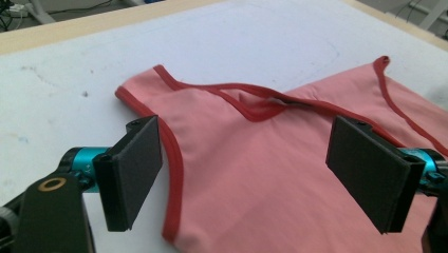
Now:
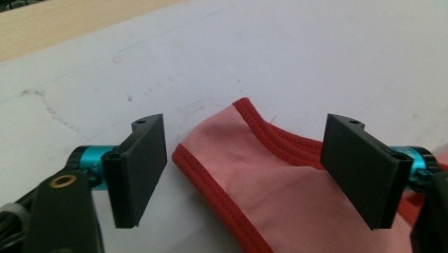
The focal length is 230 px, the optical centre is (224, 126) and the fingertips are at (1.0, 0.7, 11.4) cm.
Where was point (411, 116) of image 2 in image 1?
[271, 81]
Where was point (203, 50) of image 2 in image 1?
[141, 48]
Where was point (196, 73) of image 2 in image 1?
[135, 59]
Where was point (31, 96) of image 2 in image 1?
[27, 70]
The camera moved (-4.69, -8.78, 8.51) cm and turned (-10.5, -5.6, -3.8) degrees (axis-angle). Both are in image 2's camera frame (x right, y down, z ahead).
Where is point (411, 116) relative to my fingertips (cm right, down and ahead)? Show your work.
In image 1: (271, 81)
Lens distortion: small
Without the rotation = (271, 81) rotated by (10.5, 5.6, 3.8) degrees = (303, 38)
Shift in x = 303 - 411 = -108 px
Pixels from centre = 303 - 224 = 79 px
Depth = (focal length * move right - pixels from centre * move ahead) / shift = (230 * (-4.69) - 79 * 8.51) / (-108) = (-1078.7 - 672.29) / (-108) = -1750.99 / (-108) = 16.2 cm
Right of the camera: about 13.4 cm
Down from the camera: about -0.7 cm
Offset = (right, down, depth) - fingertips = (13.4, -0.7, 16.2) - (1.0, 0.7, 11.4) = (12.4, -1.4, 4.8) cm
Between the fingers? no
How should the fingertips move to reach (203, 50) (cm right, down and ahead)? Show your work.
In image 1: (141, 48)
Lens distortion: small
Without the rotation = (141, 48) rotated by (10.5, 5.6, 3.8) degrees = (167, -5)
Shift in y = -5 - 50 = -55 px
Pixels from centre = -5 - 126 = -131 px
Depth = (focal length * move down - pixels from centre * move ahead) / shift = (230 * (-8.78) - (-131) * 8.51) / (-55) = (-2019.4 - (-1114.81)) / (-55) = -904.59 / (-55) = 16.4 cm
Right of the camera = (x - centre x) * depth / focal length = (203 - 224) * 16.4 / 230 = -1.5 cm
Down from the camera = (y - centre y) * depth / focal length = (50 - 126) * 16.4 / 230 = -5.4 cm
Offset = (right, down, depth) - fingertips = (-1.5, -5.4, 16.4) - (1.0, 0.7, 11.4) = (-2.5, -6.1, 5.0) cm
Between the fingers? no
